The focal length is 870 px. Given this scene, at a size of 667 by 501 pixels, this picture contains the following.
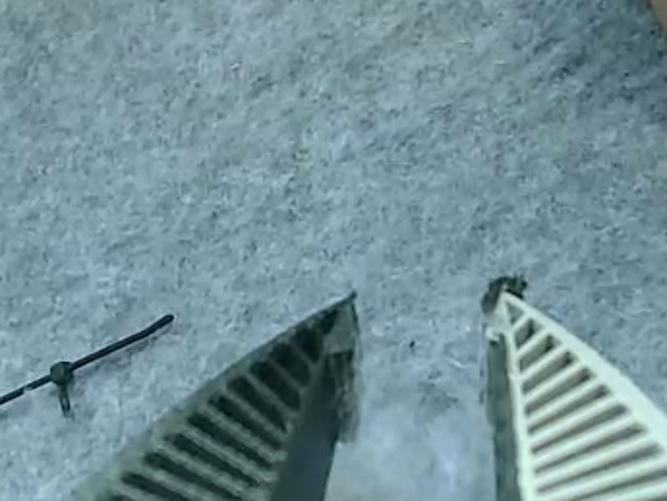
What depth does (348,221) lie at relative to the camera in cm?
21.2

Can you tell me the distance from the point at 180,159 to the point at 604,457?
0.535 feet

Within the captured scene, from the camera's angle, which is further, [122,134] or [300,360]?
[122,134]

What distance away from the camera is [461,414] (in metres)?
0.19

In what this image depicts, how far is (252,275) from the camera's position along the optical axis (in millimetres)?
220

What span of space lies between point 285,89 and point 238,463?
0.14 m

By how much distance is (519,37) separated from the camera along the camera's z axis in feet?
0.67

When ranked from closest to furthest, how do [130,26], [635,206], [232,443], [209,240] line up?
[232,443], [635,206], [209,240], [130,26]

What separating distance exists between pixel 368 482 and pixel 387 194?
0.218ft

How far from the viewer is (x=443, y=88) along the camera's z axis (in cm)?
20.9

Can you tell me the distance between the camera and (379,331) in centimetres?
20.3

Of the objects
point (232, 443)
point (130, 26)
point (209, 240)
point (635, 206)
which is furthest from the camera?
point (130, 26)

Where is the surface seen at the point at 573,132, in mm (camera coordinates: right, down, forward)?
(55, -27, 195)

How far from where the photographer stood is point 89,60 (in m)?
0.25

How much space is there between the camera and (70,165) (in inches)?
9.81

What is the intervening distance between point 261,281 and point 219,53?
66mm

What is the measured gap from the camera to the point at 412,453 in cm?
19.5

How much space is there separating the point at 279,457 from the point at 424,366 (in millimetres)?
98

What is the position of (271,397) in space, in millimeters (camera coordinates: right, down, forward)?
(-8, 19, 113)

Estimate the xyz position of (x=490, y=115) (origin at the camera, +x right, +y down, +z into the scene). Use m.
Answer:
(0.037, -0.032, 0.204)

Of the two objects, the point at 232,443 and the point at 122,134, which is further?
the point at 122,134

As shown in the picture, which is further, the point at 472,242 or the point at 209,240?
the point at 209,240

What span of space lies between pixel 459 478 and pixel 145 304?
0.303 feet
